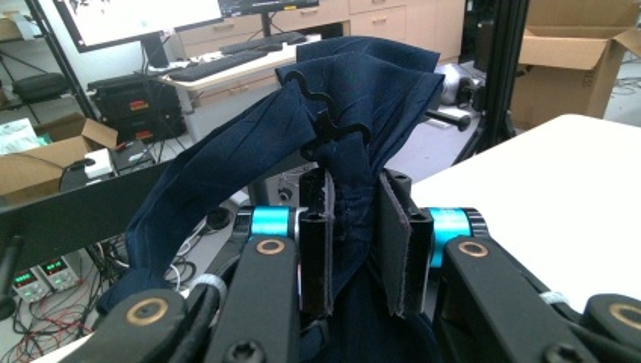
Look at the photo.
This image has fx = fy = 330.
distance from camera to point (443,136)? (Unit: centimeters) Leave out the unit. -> 216.2
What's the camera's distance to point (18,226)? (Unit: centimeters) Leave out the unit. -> 11.7
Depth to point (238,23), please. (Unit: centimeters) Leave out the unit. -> 218.7
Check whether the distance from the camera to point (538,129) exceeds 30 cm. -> yes
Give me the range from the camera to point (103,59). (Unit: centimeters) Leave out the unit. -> 247.4
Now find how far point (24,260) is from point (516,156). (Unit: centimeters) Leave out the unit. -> 58.6
